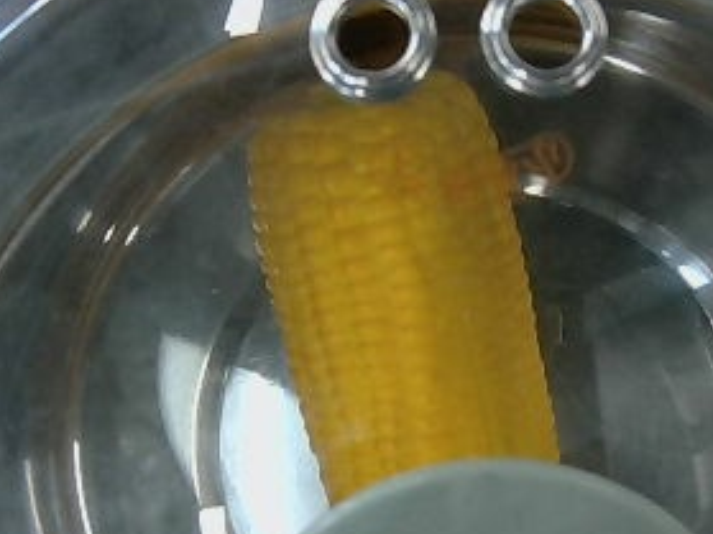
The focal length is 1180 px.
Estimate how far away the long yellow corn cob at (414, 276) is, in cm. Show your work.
True span ≈ 4.9 cm
Edges: (275, 303), (521, 256)
Span in the image = √((521 − 275)² + (303 − 256)²) = 250 px
Depth = focal length × true span ÷ span in the image = 1180 × 4.9 ÷ 250 = 23.1 cm
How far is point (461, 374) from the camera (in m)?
0.225
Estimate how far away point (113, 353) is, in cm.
24.0
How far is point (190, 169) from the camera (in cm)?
21.4
